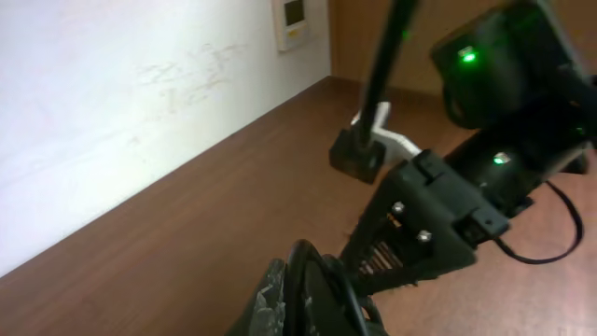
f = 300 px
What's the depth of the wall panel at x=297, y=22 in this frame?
79.0 cm
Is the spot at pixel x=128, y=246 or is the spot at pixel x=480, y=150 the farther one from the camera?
the spot at pixel x=128, y=246
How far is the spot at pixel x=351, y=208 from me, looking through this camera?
49.7 cm
